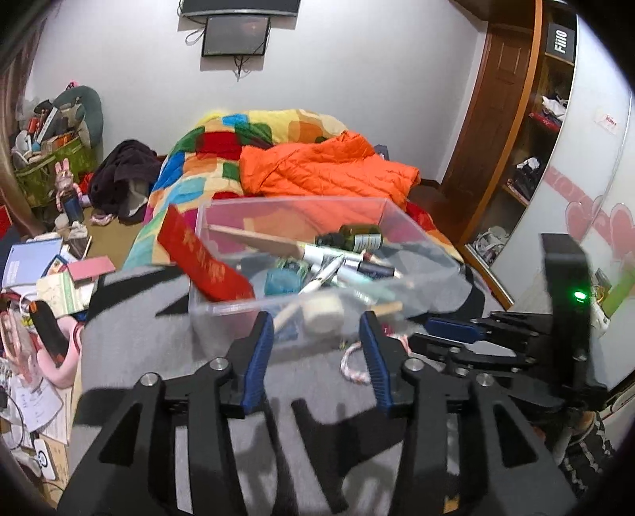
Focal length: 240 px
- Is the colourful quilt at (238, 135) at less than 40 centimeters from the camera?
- no
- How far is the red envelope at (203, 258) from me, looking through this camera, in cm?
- 17.9 centimeters
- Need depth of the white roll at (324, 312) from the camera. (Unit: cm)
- 19.3 centimeters
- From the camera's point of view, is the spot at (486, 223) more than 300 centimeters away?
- no
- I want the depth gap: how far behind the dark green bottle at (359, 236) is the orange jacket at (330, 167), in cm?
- 29.4 centimeters
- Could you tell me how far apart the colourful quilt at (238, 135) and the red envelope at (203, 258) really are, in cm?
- 72.5 centimeters
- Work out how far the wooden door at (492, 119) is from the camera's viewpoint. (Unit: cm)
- 149.6 centimeters
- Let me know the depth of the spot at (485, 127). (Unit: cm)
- 159.3 centimeters
